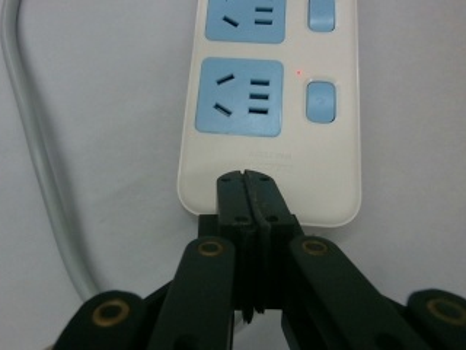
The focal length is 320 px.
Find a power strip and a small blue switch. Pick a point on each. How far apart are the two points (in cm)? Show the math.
Power strip: pixel (271, 113), depth: about 12.7 cm
Small blue switch: pixel (321, 89), depth: about 12.9 cm
Difference across the image: about 2.3 cm
Depth difference = 12.9 - 12.7 = 0.2 cm
Total distance = sqrt(difference across the image^2 + depth difference^2) = sqrt(2.3^2 + 0.2^2) = 2.3 cm
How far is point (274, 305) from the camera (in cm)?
7.9
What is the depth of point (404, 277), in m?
0.138
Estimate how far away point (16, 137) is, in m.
0.161
